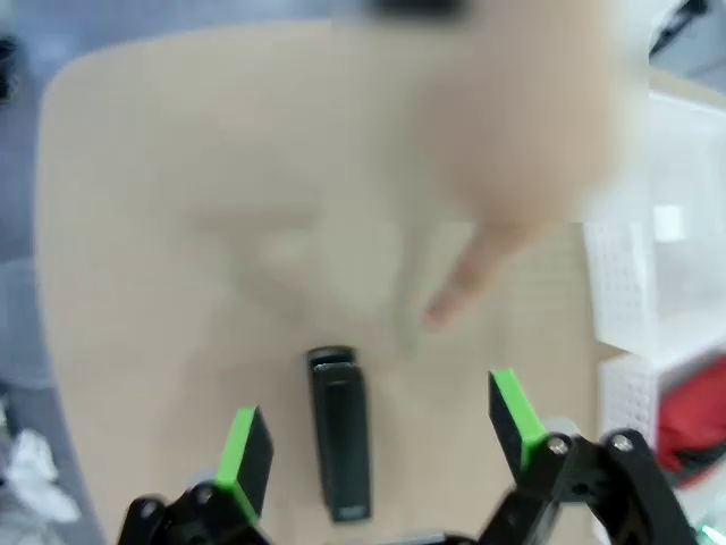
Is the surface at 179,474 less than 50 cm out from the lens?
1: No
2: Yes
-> 2
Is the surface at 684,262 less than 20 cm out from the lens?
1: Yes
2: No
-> 2
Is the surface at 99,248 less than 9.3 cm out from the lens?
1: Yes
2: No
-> 2
